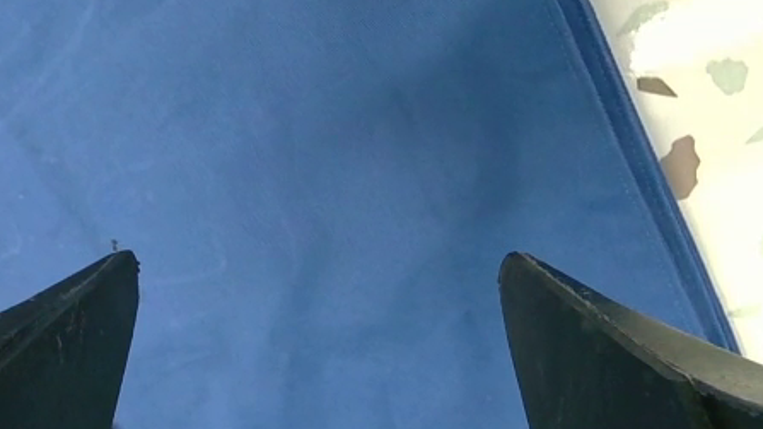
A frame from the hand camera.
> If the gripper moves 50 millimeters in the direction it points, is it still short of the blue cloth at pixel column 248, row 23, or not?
Yes.
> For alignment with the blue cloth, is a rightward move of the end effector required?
No.
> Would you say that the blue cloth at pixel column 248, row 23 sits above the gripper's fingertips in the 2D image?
Yes.
